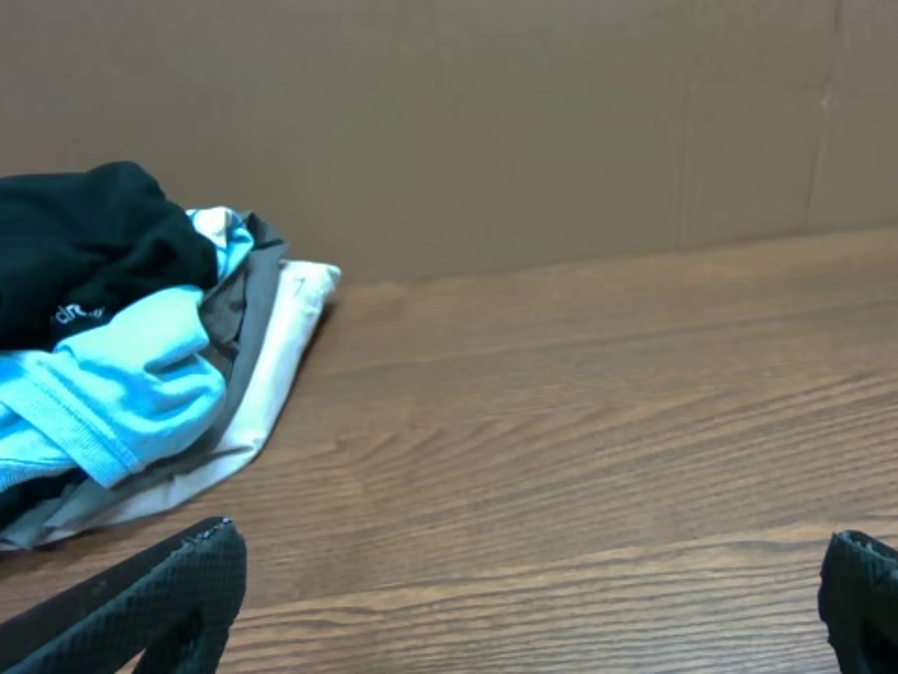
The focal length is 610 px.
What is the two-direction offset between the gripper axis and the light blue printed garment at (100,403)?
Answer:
Move 221 mm to the left and 91 mm down.
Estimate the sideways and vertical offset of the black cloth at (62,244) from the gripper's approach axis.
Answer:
The sideways and vertical offset from the gripper's axis to the black cloth at (62,244) is 267 mm to the left and 29 mm down.
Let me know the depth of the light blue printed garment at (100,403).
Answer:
It's roughly 304 mm from the lens.
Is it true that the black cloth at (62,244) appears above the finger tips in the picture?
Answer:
Yes.
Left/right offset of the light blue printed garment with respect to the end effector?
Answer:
Just about 221 mm to the left.
